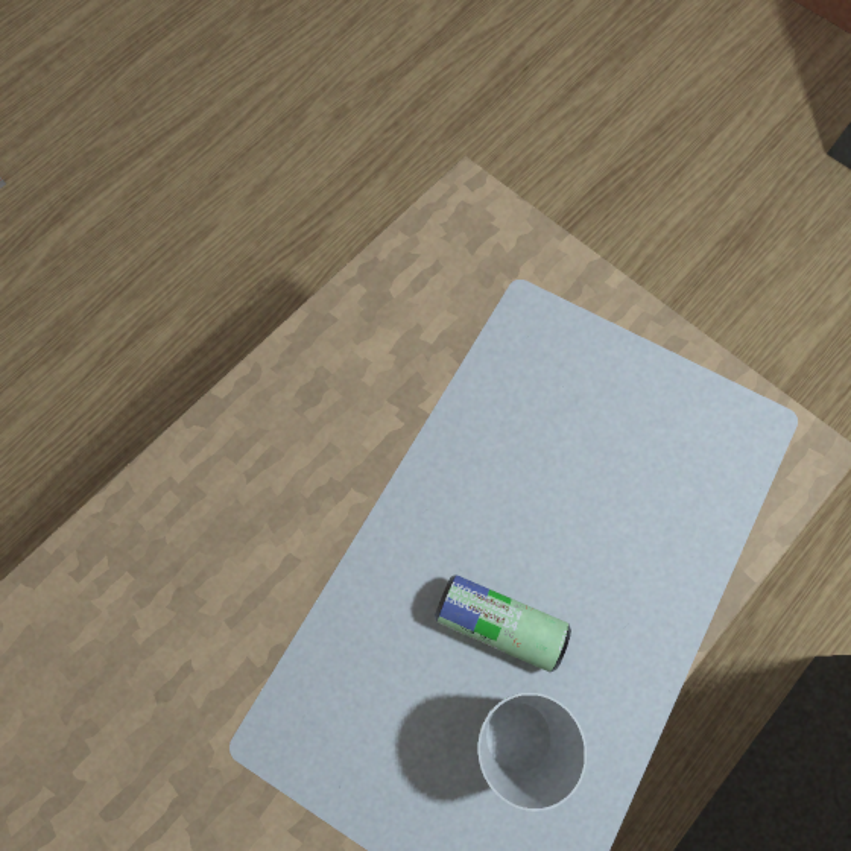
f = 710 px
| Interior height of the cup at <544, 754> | 11.7 cm |
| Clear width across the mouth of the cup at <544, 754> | 9.0 cm |
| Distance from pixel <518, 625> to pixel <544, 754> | 13.6 cm |
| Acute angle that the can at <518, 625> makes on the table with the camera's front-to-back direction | 63 degrees |
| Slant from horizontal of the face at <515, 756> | 0 degrees |
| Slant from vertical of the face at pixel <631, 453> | 90 degrees |
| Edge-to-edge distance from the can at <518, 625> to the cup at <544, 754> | 3.2 cm |
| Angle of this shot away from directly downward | 19 degrees |
